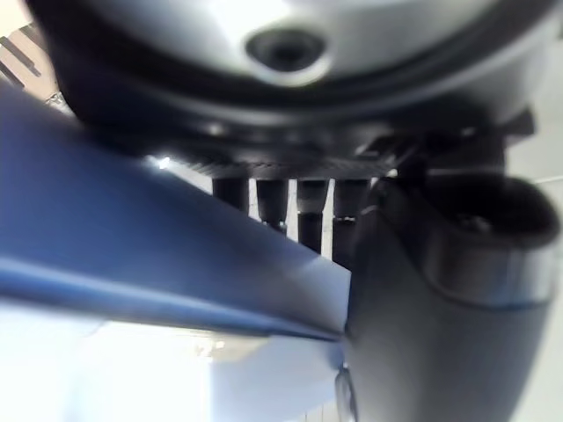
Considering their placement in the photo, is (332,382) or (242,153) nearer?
(242,153)

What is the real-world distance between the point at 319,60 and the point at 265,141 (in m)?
0.02

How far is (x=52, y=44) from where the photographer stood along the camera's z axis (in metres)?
0.04

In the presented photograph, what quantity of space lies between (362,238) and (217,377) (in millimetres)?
49

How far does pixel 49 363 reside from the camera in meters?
0.04

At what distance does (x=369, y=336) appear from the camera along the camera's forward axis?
6.6 centimetres

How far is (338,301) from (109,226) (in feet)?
0.23

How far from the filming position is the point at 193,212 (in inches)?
2.43

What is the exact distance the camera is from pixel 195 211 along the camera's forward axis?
0.06 m

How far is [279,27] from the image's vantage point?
0.133 ft

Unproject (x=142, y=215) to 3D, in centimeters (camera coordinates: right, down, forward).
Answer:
(-3.0, -0.2, 5.2)

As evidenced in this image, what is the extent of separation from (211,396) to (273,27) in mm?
81

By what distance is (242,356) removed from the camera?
0.207ft

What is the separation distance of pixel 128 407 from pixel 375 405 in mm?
58

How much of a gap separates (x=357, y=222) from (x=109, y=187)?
2.16 inches

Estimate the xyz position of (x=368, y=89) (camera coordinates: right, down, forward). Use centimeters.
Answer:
(1.4, -2.5, 4.7)

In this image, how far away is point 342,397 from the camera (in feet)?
0.27

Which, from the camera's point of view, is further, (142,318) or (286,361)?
(286,361)

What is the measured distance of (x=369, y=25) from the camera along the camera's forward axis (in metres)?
0.04

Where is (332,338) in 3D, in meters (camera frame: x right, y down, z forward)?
(0.011, 0.033, 0.077)

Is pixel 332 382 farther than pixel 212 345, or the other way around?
pixel 332 382
